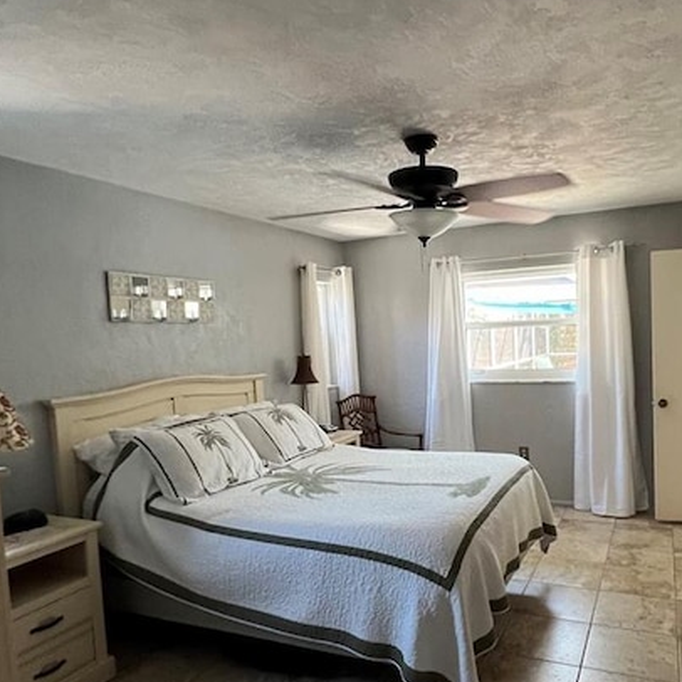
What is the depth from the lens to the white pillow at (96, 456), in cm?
293.8
